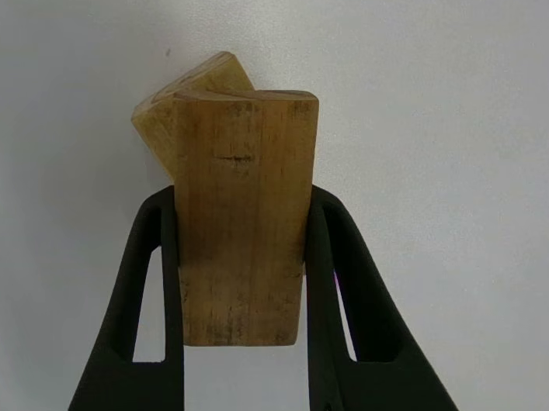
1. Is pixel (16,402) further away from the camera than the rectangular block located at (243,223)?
Yes.
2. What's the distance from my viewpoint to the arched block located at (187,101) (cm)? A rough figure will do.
11 centimetres.
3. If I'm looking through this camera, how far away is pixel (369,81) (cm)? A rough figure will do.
18 centimetres.
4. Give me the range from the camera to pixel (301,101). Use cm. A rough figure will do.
11 centimetres.
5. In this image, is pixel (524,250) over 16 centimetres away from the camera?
Yes.
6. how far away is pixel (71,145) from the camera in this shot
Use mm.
161 millimetres.
